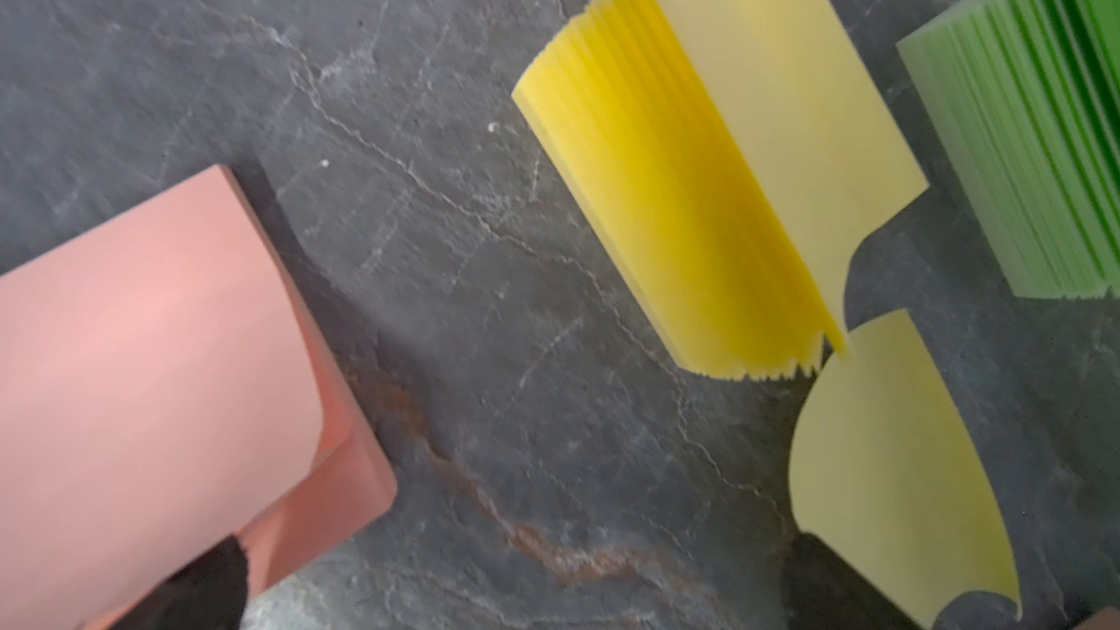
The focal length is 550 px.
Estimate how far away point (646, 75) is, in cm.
9.9
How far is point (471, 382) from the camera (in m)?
0.132
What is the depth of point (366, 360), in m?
0.128
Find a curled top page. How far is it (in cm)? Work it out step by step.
Position in the image: (889, 488)
Edge pixels: (799, 526), (974, 450)
Apparent size = √((974 - 799)² + (526 - 450)²) = 191 px
Physical size ≈ 4.9 cm
Distance = focal length × physical size / apparent size = 550 × 4.9 / 191 = 14.1 cm
